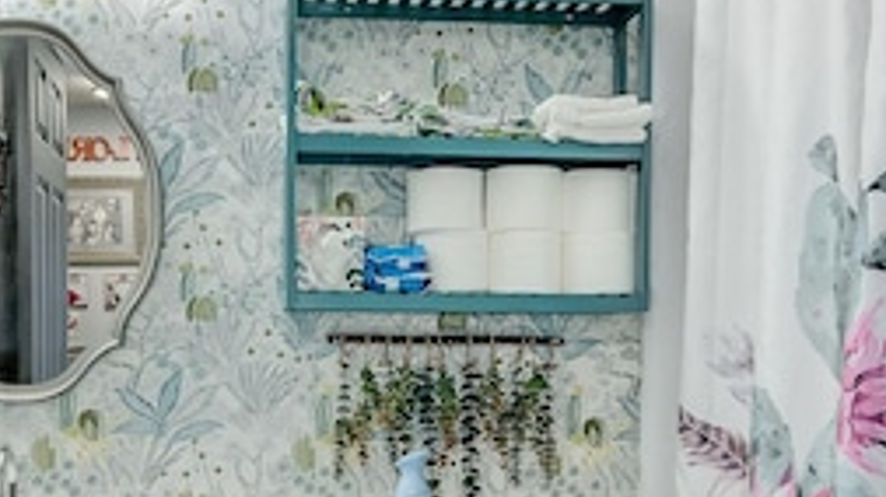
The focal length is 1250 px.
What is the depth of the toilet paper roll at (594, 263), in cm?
225.4
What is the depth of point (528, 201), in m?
2.240
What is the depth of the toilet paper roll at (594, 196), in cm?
226.2
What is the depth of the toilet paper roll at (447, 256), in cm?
224.4
